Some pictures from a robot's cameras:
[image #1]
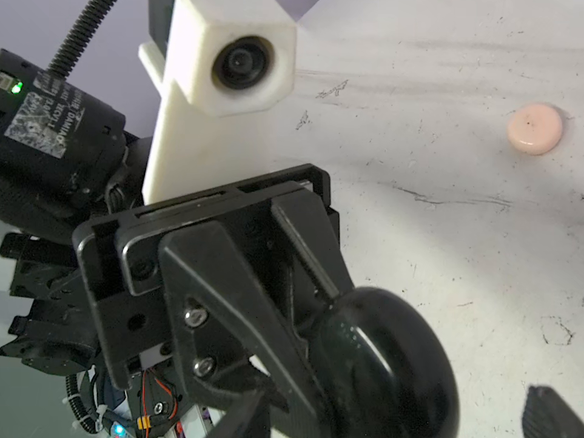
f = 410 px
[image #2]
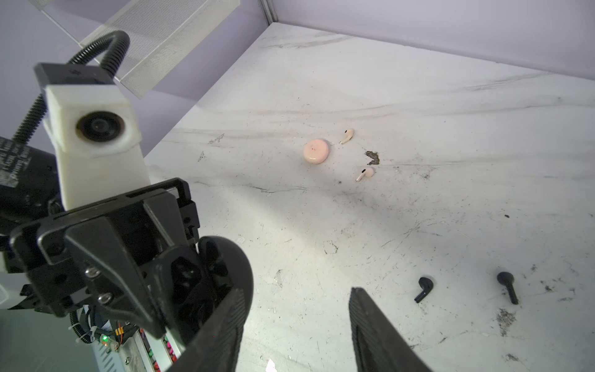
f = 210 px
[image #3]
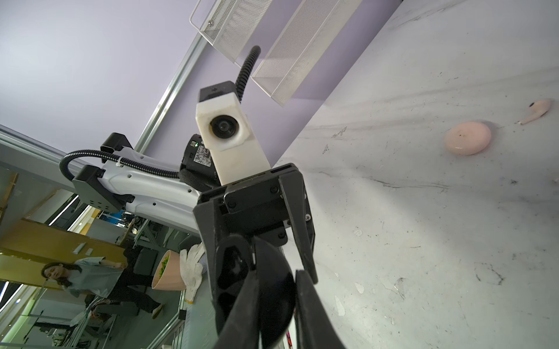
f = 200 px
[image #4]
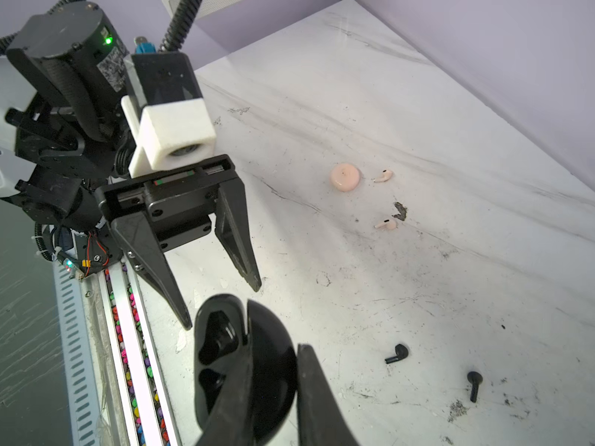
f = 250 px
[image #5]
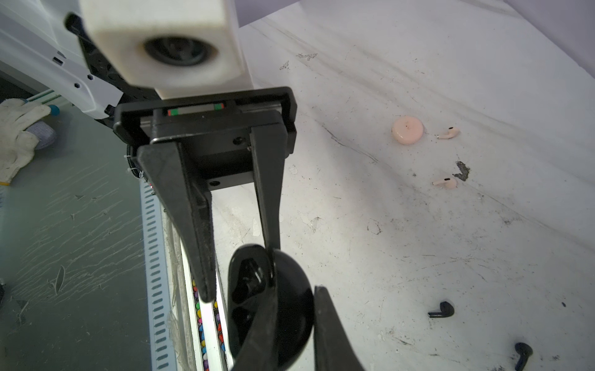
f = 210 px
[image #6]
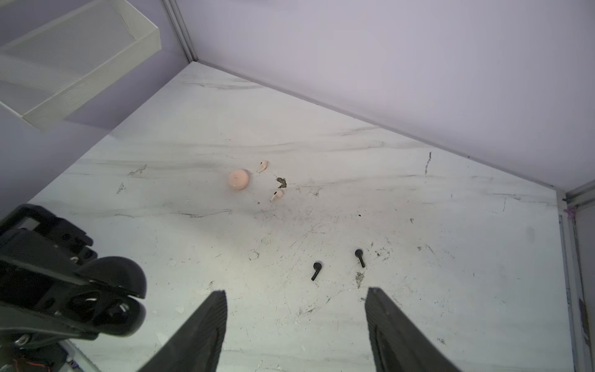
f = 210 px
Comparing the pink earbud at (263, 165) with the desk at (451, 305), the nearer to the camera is the desk.
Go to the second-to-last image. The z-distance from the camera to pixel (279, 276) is 9.1 cm.
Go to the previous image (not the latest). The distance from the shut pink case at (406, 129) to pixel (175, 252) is 45.5 cm.
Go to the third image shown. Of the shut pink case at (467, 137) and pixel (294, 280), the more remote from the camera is the shut pink case at (467, 137).
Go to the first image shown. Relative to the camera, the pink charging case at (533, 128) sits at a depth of 32.9 cm.
